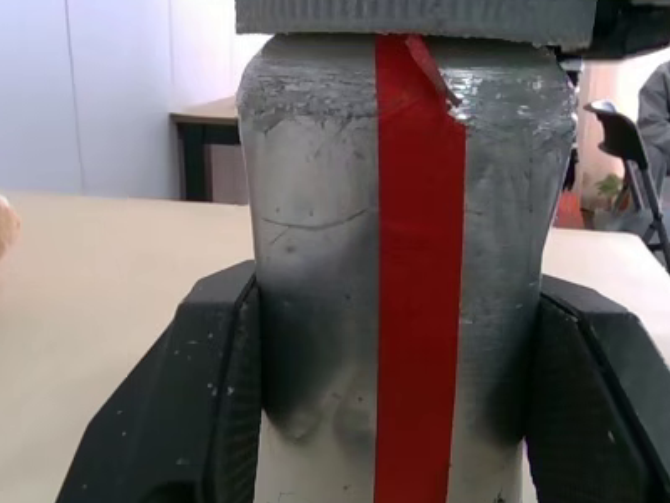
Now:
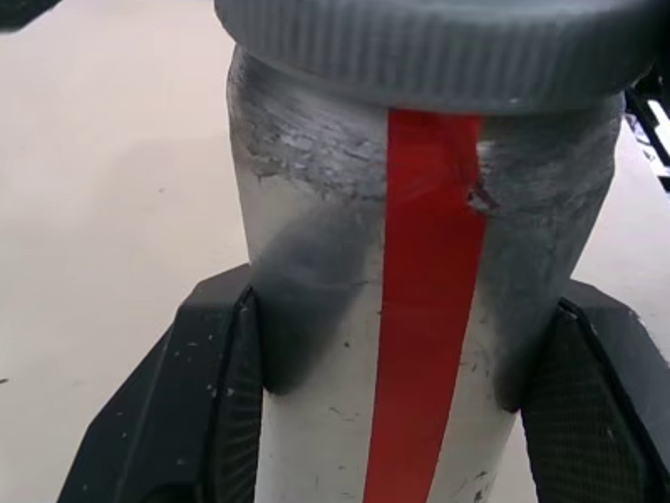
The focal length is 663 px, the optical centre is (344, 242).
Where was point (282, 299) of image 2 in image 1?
on the gripper
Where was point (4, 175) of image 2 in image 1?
[101, 337]
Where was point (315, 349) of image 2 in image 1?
on the gripper
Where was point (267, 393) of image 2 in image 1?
on the gripper
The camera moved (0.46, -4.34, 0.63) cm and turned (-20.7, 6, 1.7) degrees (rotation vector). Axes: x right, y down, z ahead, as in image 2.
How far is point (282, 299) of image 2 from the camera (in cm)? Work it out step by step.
Same point in image 1: it moves with the camera, so can't triangulate
Estimated depth ≈ 7.8 cm
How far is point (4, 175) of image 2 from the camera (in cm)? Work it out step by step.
Same point in image 1: (101, 337)
Lens distortion: small
Corrected for the turn = (101, 337) rotated by (20.7, -6, -1.7) degrees = (14, 102)
Shift in y = 102 - 175 = -73 px
Pixels from centre = 102 - 242 = -140 px
Depth = (focal length · move down - pixels from centre · move ahead) / shift = (663 · (-4.34) - (-140) · 0.63) / (-73) = (-2877.42 - (-88.2)) / (-73) = -2789.22 / (-73) = 38.2 cm
